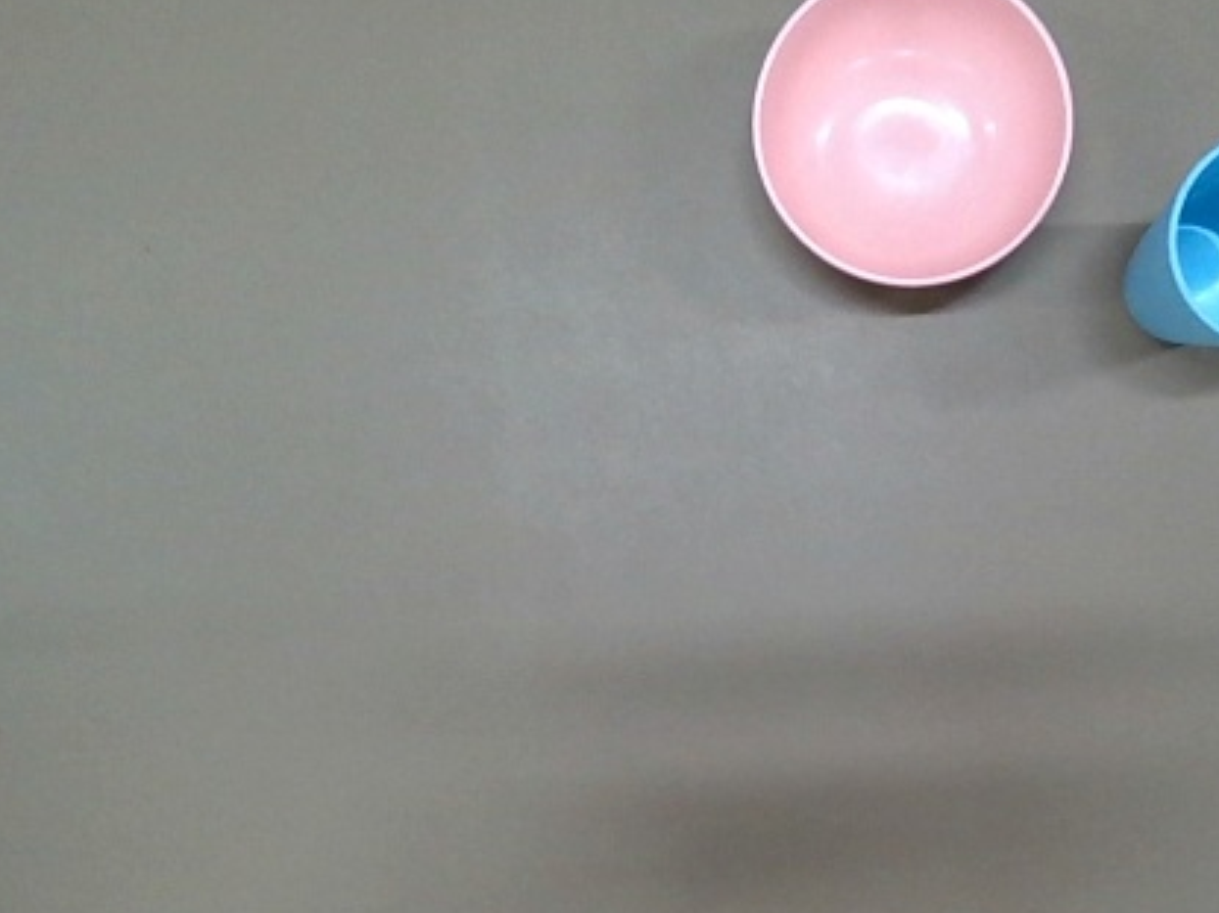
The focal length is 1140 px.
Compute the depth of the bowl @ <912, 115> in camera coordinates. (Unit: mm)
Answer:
520
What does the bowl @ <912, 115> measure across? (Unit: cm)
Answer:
13.7
